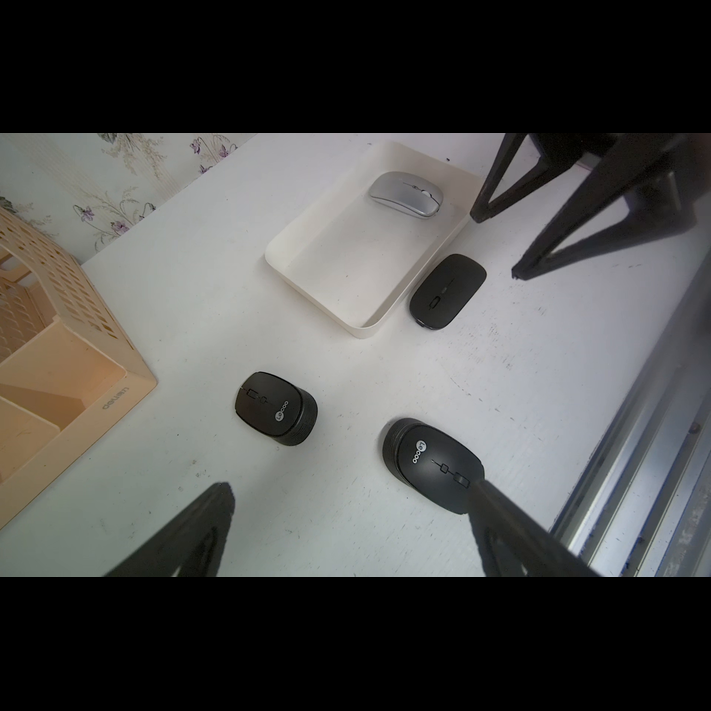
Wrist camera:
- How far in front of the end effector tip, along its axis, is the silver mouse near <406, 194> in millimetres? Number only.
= 371
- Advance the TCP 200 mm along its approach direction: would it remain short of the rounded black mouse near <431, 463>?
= Nope
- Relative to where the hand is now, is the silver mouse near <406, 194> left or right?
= right
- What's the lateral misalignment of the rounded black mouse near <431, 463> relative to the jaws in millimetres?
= right 74
